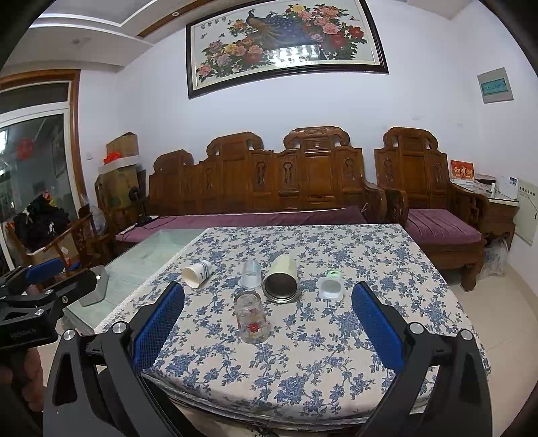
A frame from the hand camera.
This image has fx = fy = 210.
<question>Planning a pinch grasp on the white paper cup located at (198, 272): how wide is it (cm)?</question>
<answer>roughly 6.4 cm</answer>
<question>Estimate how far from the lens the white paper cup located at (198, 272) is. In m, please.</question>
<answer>roughly 0.591 m</answer>
